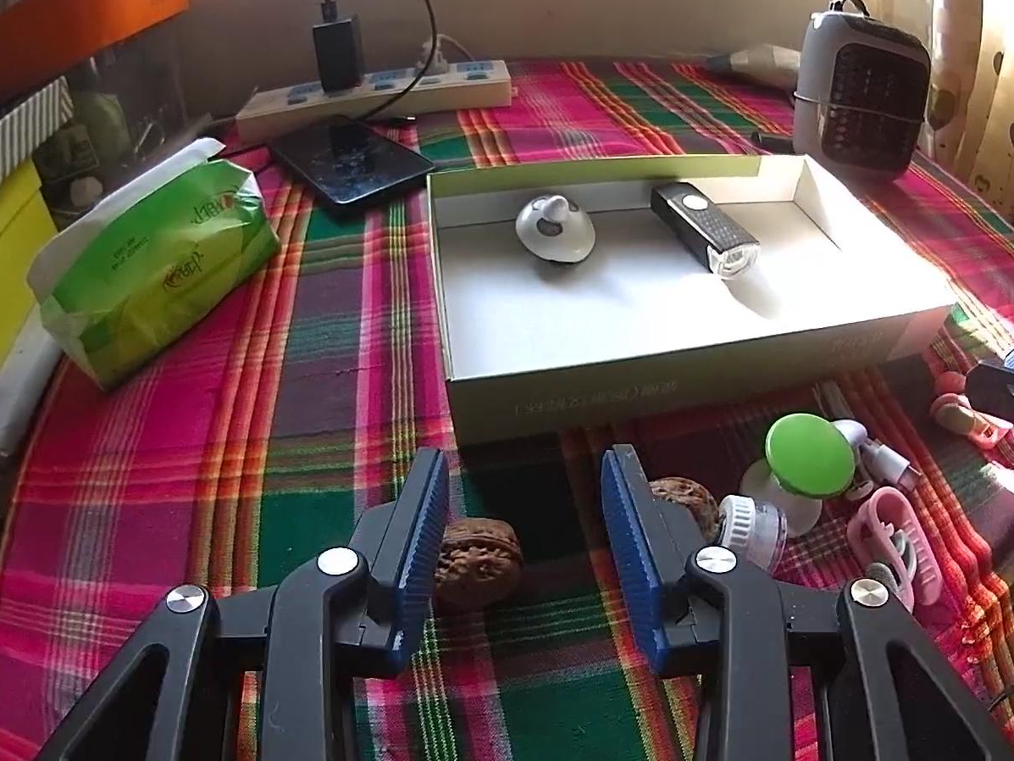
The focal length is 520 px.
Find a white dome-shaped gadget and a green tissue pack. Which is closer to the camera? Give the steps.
White dome-shaped gadget: at (555, 227), depth ≈ 25.2 cm
Green tissue pack: at (169, 243), depth ≈ 22.0 cm
Compare the depths: 22.0 < 25.2
Answer: green tissue pack
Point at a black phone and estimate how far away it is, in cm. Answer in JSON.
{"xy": [352, 166], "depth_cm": 33.0}
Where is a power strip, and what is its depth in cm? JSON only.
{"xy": [272, 113], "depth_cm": 39.6}
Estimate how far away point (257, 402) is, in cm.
20.0
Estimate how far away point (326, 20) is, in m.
0.39
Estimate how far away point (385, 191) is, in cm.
30.7
